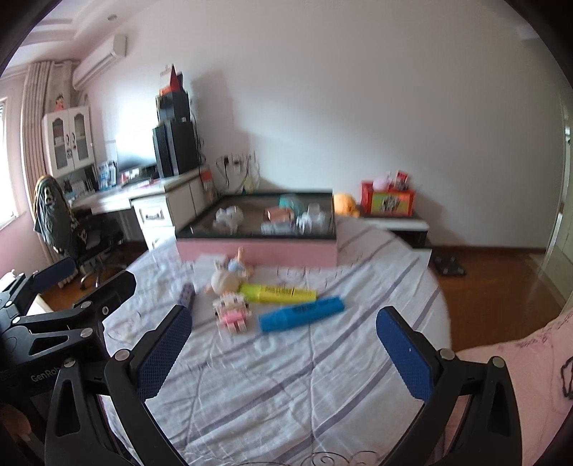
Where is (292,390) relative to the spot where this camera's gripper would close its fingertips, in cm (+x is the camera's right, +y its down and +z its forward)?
(0.8, 9.6, 4.2)

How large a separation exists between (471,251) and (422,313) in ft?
6.559

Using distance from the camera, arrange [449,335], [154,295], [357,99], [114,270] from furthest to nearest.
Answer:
[114,270], [357,99], [154,295], [449,335]

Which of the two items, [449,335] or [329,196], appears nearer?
[449,335]

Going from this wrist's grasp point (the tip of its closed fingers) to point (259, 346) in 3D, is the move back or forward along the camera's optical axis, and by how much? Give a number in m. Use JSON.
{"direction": "forward", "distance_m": 0.093}

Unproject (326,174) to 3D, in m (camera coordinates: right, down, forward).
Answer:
(0.301, -0.490, 1.436)

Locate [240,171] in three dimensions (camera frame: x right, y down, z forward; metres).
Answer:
(-0.299, -0.531, 1.496)

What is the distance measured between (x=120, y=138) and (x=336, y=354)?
2.069 meters

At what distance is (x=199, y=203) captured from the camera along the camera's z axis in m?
1.438

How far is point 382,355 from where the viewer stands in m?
0.191

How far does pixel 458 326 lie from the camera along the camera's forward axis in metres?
0.903

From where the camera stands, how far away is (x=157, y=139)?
1.115 m

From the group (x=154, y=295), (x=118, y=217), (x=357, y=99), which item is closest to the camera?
(x=154, y=295)

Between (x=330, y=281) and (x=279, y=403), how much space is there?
18.9 centimetres

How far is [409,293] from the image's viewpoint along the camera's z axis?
262 mm

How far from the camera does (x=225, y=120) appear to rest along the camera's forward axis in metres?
1.347

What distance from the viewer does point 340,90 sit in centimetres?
114.6

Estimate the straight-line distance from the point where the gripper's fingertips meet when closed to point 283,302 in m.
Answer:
0.152

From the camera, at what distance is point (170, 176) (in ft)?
4.103

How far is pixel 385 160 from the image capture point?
51.87 inches

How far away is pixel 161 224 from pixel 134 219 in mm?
1110

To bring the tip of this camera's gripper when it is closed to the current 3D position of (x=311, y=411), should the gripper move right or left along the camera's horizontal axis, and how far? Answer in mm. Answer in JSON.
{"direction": "right", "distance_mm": 24}

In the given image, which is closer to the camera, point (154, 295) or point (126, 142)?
point (154, 295)

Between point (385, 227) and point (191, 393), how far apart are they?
3.976ft

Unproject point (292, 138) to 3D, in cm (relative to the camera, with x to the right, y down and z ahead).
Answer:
(6.5, -71.5, 135.8)

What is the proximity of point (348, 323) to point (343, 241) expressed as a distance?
7.77 inches
